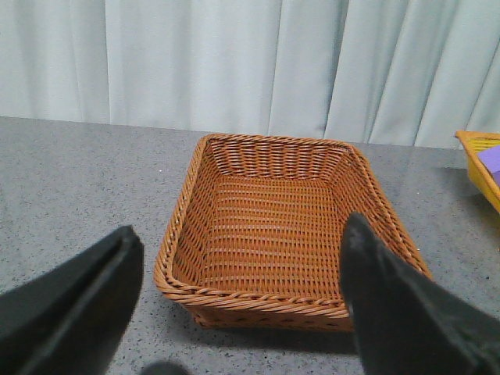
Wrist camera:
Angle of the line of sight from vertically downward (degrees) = 60
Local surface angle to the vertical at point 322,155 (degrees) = 16
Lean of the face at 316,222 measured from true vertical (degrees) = 90
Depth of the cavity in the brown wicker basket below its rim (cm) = 5.8
